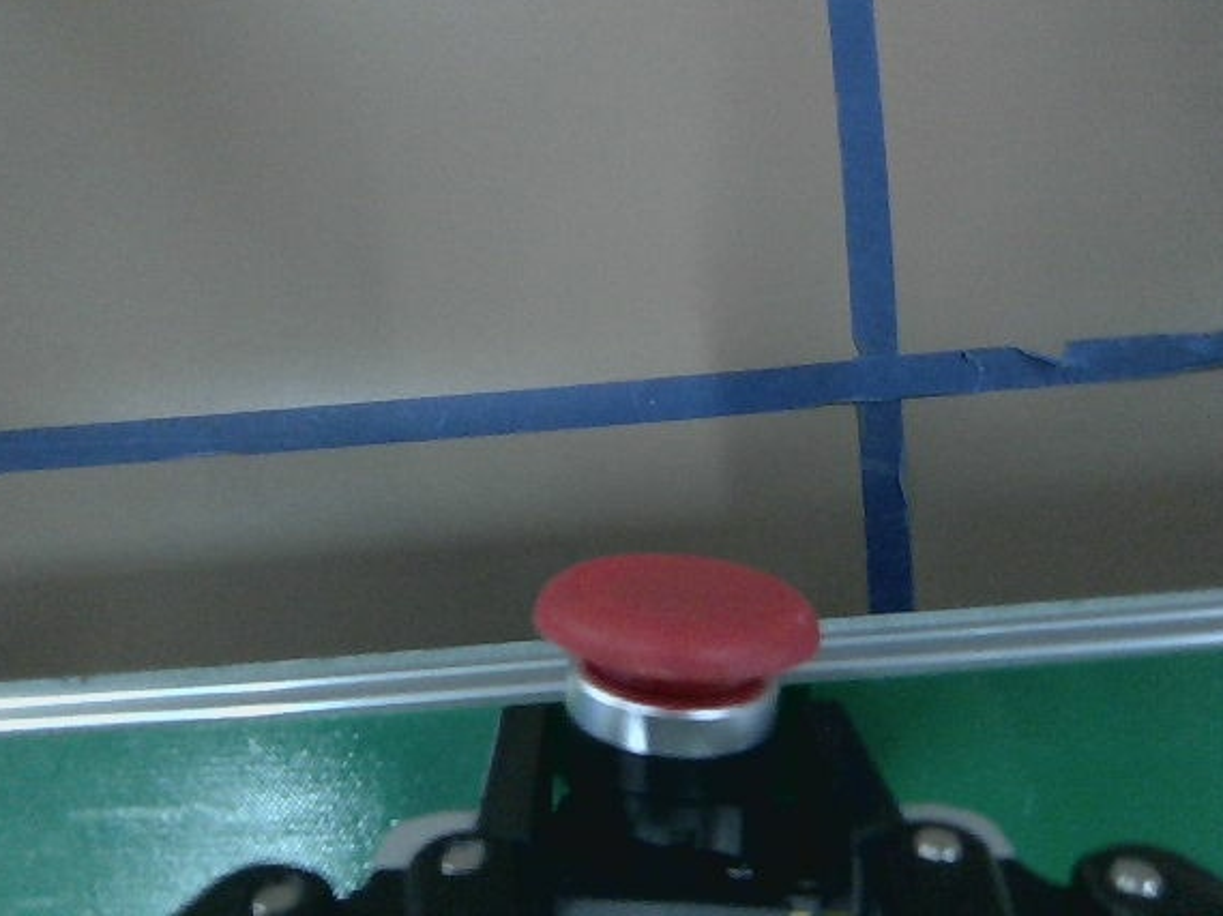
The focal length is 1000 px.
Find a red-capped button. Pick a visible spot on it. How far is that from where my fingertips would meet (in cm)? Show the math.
Where the fingertips would meet: pixel (670, 760), depth ≈ 16.0 cm
Red-capped button: pixel (674, 631), depth ≈ 13.5 cm
Forward = object depth - fingertip depth = 13.5 - 16.0 = -2.5 cm
Right of the fingertips ≈ -0.1 cm
Down from the fingertips ≈ -2.6 cm
Distance = √(forward² + right² + down²) = √((-2.5)² + (-0.1)² + (-2.6)²) = 3.6 cm
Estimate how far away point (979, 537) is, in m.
0.226
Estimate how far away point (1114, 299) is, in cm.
22.3
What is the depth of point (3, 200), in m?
0.237
